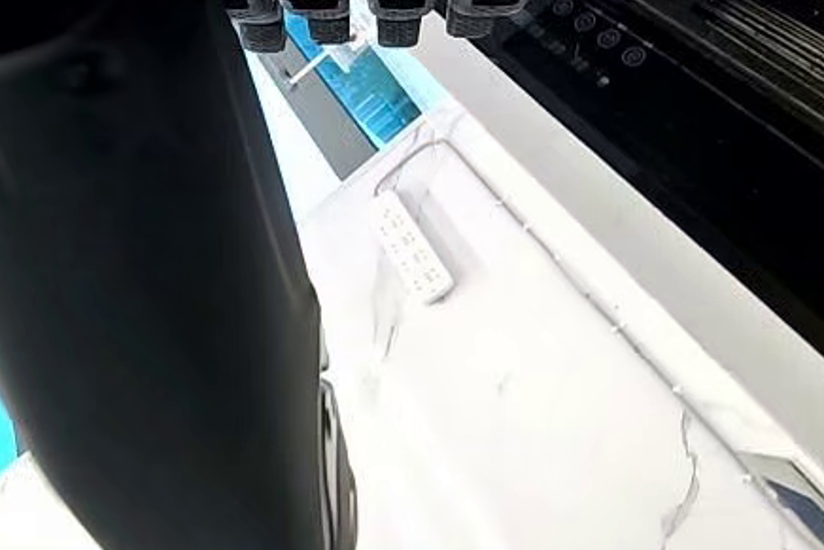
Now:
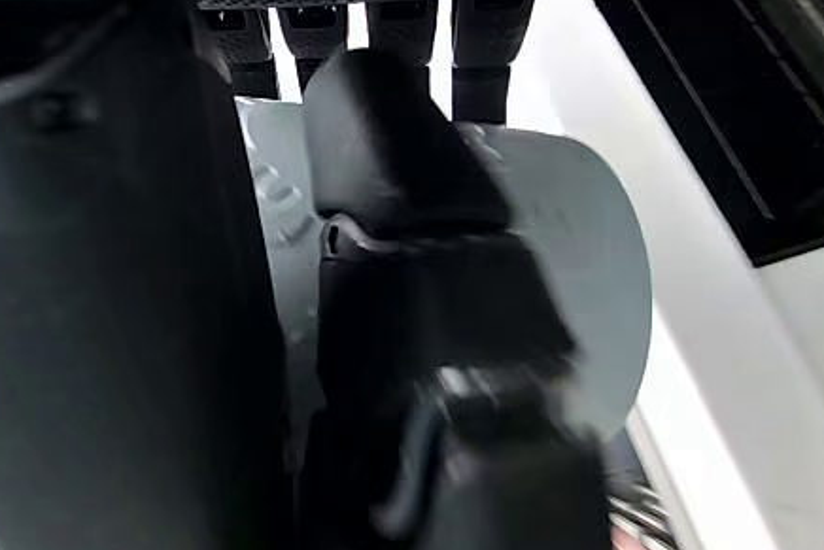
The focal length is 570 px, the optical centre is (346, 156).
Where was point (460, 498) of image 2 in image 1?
out of view
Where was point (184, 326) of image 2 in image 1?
on the gripper
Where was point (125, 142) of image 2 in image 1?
on the gripper
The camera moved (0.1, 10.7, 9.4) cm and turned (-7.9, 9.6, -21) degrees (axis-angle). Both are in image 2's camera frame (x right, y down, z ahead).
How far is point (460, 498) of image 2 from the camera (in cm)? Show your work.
Same point in image 1: out of view, so can't triangulate
Depth: about 5.1 cm
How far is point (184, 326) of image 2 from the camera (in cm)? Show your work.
Same point in image 1: it moves with the camera, so can't triangulate
Depth: about 5.7 cm
